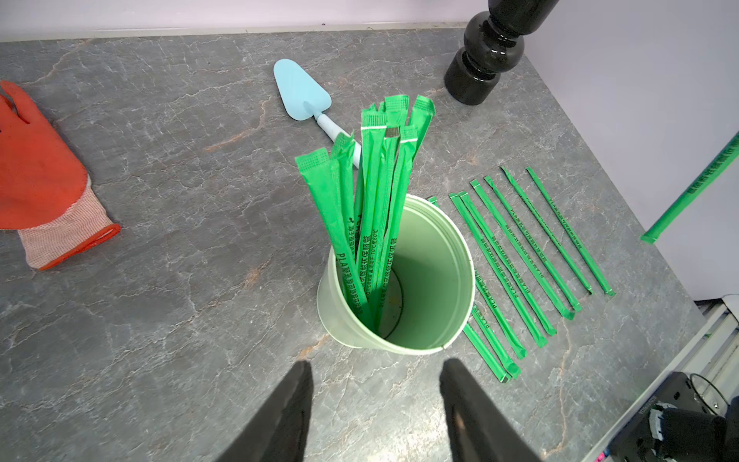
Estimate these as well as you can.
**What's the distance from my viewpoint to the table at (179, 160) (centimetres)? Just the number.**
32.0

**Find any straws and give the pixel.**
(376, 208)

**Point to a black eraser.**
Not in the image

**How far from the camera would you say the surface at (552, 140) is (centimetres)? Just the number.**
52.8

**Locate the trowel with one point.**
(299, 91)

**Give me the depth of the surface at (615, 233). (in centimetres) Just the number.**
48.1

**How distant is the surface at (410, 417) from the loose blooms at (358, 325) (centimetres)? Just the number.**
Not in frame

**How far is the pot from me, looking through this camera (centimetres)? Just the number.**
42.5

